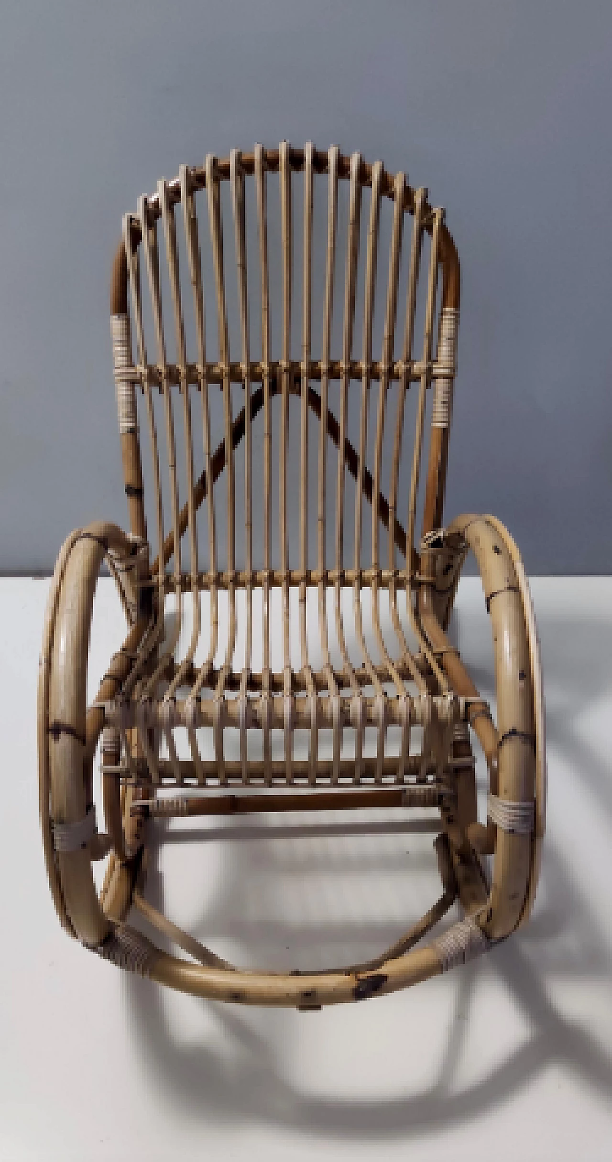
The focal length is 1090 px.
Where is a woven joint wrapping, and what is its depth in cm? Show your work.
Position in the image: (120, 367)
Opposite edges: (119, 315), (128, 431)
Size in the image = sqrt((128 - 119)**2 + (431 - 315)**2) = 116 px
Real size ~ 11.9 cm
Distance from the camera = focal length * real size / size in the image = 1090 * 11.9 / 116 = 111.8 cm
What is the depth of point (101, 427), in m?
1.479
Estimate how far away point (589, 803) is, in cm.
120.9
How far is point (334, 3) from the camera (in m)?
1.192
